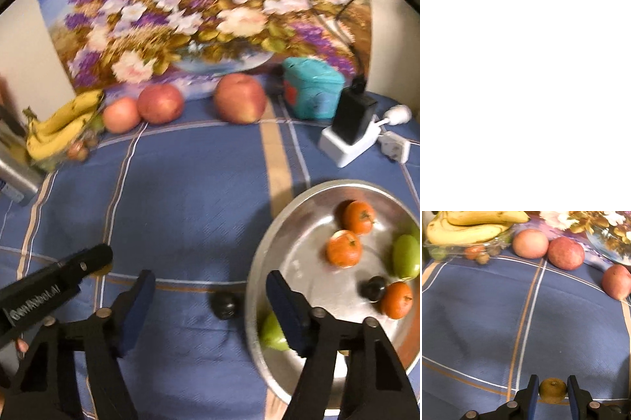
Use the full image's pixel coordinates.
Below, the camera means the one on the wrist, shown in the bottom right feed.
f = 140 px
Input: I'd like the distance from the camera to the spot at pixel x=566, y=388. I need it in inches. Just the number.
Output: 4.1
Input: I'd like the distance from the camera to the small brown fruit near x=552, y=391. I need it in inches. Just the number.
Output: 4.0
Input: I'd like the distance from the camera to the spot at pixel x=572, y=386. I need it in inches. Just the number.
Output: 3.5
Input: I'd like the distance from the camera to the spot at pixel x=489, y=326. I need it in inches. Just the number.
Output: 7.3
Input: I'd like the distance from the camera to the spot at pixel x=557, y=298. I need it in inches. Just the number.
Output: 9.0
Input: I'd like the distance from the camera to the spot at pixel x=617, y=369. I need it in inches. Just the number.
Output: 7.0
